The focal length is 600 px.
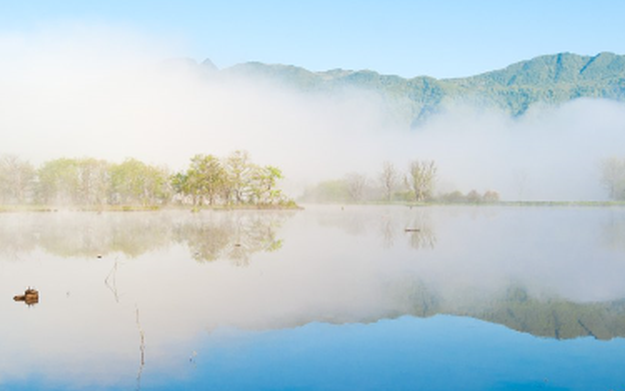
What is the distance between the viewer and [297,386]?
11802 millimetres

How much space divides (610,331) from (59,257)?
27.0m

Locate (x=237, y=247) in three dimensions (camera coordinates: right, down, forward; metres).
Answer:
(-4.74, 3.36, 38.21)

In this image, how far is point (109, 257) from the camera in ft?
107

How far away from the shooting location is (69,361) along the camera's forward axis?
1300 cm

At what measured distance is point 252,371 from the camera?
41.5 feet

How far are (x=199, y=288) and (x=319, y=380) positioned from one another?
36.5 feet

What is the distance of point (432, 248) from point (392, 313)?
820 inches

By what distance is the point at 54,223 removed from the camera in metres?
63.6

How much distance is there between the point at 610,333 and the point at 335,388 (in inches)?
351

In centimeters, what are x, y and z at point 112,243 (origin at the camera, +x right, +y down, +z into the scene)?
(-1333, 331, 4028)

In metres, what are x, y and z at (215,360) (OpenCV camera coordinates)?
(-2.17, 3.73, 13.44)

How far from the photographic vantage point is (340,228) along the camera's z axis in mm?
58794

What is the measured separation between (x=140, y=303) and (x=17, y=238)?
2840 centimetres

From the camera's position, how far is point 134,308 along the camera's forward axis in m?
18.6

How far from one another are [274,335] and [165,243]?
2587cm

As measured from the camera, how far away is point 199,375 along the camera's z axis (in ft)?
40.2

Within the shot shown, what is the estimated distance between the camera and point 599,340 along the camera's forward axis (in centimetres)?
1557
